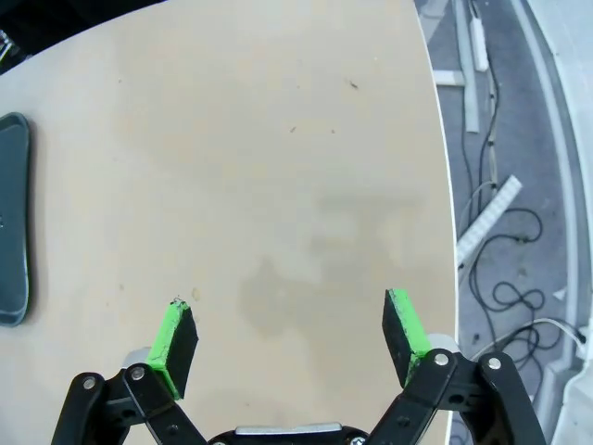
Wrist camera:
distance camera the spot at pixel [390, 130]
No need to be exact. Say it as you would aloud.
twenty-seven centimetres
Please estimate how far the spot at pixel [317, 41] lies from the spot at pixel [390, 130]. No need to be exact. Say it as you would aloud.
eleven centimetres
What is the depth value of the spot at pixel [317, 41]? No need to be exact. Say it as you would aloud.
twenty-eight centimetres
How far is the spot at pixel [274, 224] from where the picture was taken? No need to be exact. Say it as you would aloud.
twenty-eight centimetres
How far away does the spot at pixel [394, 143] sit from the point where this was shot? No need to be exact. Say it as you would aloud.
twenty-seven centimetres
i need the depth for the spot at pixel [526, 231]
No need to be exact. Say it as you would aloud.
ninety-seven centimetres
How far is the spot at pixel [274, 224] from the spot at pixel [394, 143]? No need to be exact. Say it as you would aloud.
twelve centimetres
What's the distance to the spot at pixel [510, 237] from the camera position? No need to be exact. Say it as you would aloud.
ninety-eight centimetres
